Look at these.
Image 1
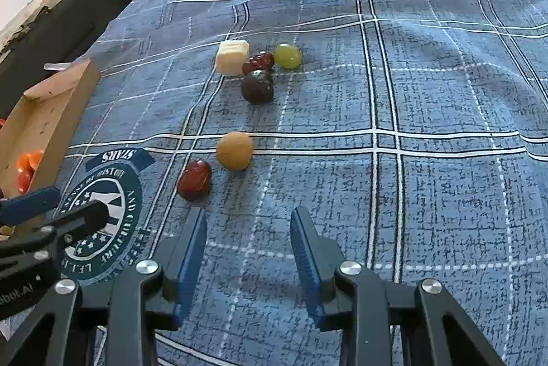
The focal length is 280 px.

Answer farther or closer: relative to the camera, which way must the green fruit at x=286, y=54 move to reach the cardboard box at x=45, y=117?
farther
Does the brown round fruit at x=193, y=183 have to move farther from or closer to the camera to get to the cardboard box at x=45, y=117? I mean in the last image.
farther
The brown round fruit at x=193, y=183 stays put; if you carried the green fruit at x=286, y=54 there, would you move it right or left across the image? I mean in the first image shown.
left
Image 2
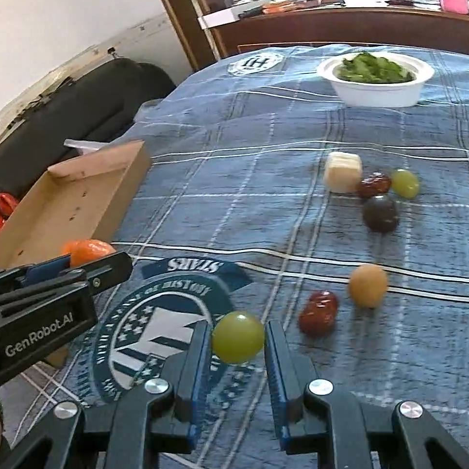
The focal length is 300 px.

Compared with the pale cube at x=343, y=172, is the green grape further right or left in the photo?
left
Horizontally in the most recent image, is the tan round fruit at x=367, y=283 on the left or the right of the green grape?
right
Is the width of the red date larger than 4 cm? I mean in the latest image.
No.
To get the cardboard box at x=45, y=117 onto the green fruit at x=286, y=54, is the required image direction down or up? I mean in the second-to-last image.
up
